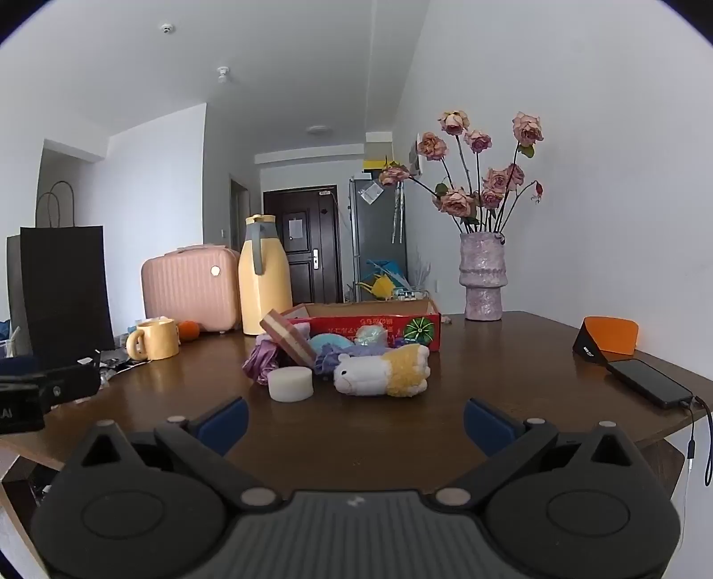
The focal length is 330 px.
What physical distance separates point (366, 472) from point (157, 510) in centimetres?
23.4

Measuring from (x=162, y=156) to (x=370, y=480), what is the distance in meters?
3.61

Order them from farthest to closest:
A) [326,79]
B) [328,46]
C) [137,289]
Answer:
[137,289], [326,79], [328,46]

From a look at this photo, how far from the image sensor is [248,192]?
420.9 cm

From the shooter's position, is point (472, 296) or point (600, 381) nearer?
point (600, 381)

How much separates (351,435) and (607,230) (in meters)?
0.67

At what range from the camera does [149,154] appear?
2.63 metres

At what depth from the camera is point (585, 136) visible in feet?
1.78

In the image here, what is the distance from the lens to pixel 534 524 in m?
0.04

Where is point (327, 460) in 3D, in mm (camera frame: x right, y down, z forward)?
(-27, 123, 277)

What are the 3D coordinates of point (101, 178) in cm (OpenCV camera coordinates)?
(-289.5, -162.1, 263.2)

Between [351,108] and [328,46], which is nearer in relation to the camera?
[328,46]

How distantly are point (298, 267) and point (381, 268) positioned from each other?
2.41 m

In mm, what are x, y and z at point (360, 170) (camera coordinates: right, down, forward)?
(32, -2348, 4764)

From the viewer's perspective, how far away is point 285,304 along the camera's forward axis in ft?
2.76

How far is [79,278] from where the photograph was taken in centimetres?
54.2

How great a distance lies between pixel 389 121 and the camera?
3333 mm

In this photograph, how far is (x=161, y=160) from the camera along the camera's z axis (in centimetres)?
264.9

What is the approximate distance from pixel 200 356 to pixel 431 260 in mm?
1971

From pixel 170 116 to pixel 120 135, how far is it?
715 millimetres

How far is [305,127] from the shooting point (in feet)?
11.77

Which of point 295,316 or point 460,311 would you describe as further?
point 460,311

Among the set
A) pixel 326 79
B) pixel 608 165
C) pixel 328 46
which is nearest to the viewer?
pixel 608 165
